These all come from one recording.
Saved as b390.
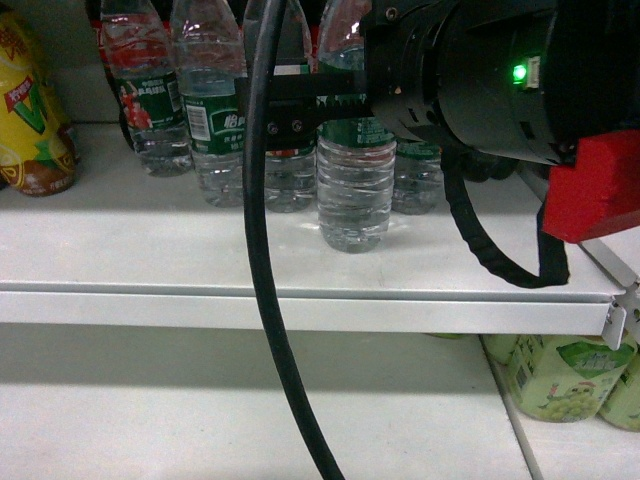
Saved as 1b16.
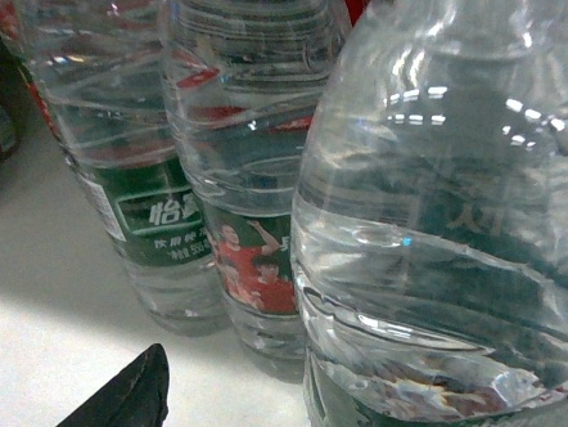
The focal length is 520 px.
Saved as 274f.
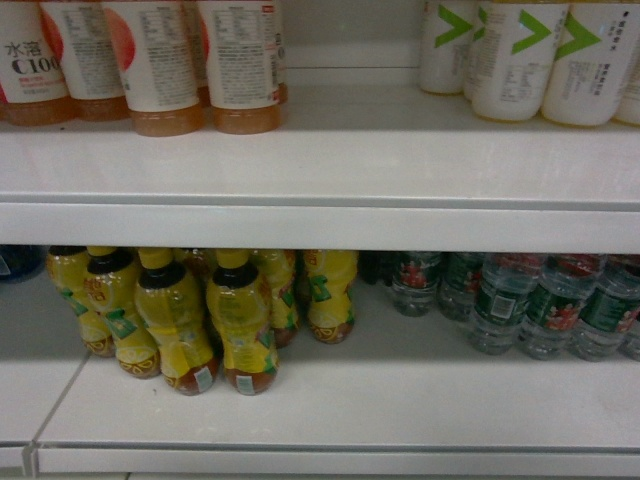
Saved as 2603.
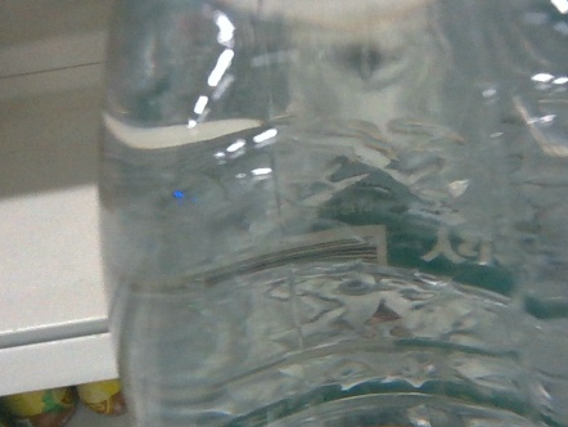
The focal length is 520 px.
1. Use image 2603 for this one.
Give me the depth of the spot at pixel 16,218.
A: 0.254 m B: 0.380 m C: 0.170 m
B
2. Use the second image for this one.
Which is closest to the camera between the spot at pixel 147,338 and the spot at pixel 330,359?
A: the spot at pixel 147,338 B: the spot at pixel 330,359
B
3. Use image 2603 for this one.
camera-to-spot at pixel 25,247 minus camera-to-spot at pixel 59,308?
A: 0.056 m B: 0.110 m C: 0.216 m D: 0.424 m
A
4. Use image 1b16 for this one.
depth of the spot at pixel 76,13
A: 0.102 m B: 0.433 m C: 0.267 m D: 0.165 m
D
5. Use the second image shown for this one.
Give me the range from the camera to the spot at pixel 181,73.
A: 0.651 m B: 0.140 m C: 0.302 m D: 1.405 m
B
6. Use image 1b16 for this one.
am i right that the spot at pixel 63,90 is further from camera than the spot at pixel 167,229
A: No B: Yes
A
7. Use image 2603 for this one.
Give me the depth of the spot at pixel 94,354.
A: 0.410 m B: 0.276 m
B
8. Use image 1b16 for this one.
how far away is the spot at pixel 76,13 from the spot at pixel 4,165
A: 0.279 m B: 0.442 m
A
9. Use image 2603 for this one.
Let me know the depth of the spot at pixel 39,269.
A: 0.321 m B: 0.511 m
A
